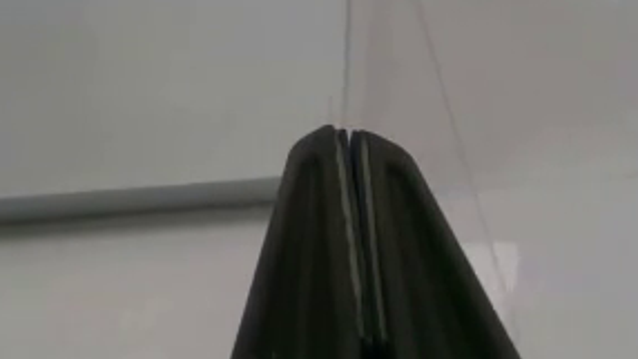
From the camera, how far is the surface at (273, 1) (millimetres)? Maybe 618 millimetres.
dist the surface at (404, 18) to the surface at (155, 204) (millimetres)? They're about 501 millimetres apart.
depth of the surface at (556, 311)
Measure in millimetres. The camera is 811 millimetres from the surface at (556, 311).
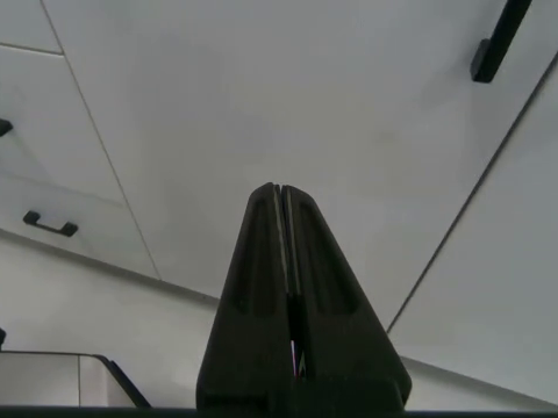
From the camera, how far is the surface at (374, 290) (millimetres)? Maybe 515 millimetres.
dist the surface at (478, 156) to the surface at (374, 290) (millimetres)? They're about 246 millimetres apart.
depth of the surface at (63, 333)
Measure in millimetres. The camera is 697 millimetres from the surface at (63, 333).
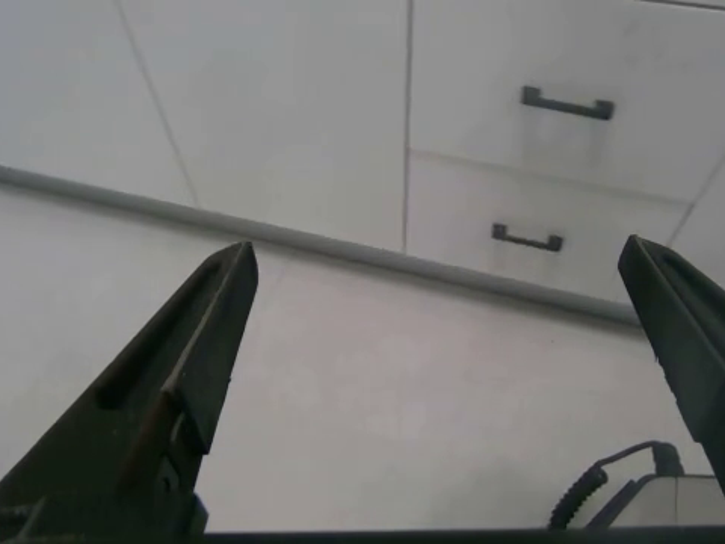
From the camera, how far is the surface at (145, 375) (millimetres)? Maybe 92 millimetres.
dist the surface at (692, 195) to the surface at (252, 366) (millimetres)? They're about 675 millimetres apart.
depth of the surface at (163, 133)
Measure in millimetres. The camera is 799 millimetres from the surface at (163, 133).
